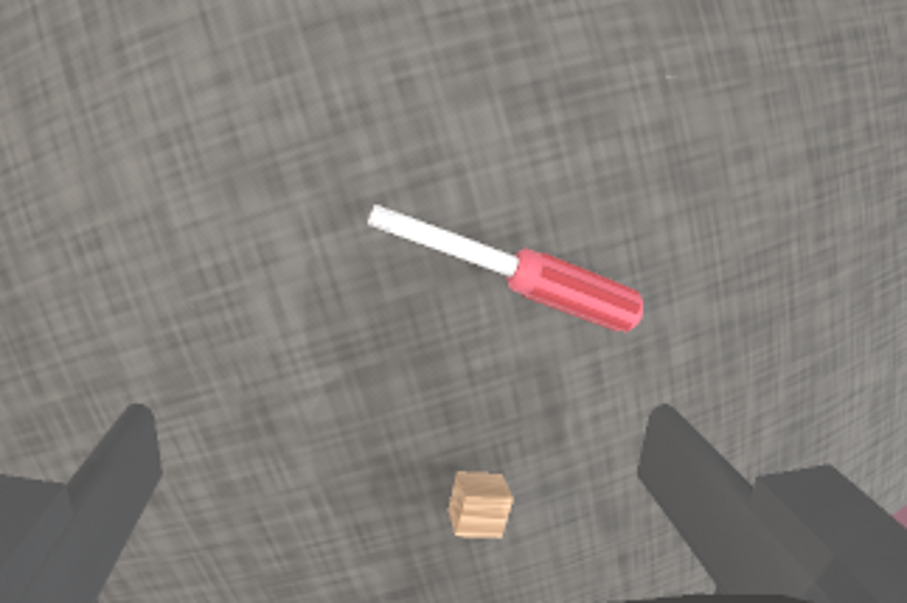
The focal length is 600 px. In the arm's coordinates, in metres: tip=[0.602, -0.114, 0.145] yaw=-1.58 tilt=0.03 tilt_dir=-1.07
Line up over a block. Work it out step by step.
Block: pixel (478, 506)
Where the gripper would land: (371, 270)
Offset right in the picture ≈ 0.055 m
Offset up in the picture ≈ -0.112 m
Picture right, in the arm's axes = (cos(yaw), sin(yaw)) = (cos(-1.58), sin(-1.58)) = (-0.009, -1.000)
Picture up, in the arm's axes = (-sin(yaw), cos(yaw)) = (1.000, -0.009)
Move = offset right * picture right + offset up * picture up = 0.055 * (-0.009, -1.000) + (-0.112) * (1.000, -0.009) = (-0.112, -0.054) m
Target = tip + move = (0.602, -0.114) + (-0.112, -0.054) = (0.490, -0.168) m
Length of the move = sqrt((-0.112)^2 + (-0.054)^2) = 0.124 m
Lined up already (within 0.02 m)? 0.124 >= 0.02, so no
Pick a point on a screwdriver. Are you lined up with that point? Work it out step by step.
Screwdriver: pixel (529, 273)
Where the gripper would land: (371, 270)
Offset right in the picture ≈ 0.069 m
Offset up in the picture ≈ 0.005 m
Picture right, in the arm's axes = (cos(yaw), sin(yaw)) = (cos(-1.58), sin(-1.58)) = (-0.009, -1.000)
Picture up, in the arm's axes = (-sin(yaw), cos(yaw)) = (1.000, -0.009)
Move = offset right * picture right + offset up * picture up = 0.069 * (-0.009, -1.000) + 0.005 * (1.000, -0.009) = (0.004, -0.069) m
Target = tip + move = (0.602, -0.114) + (0.004, -0.069) = (0.606, -0.183) m
Length of the move = sqrt(0.004^2 + (-0.069)^2) = 0.069 m
Lined up (within 0.02 m)? 0.069 >= 0.02, so no
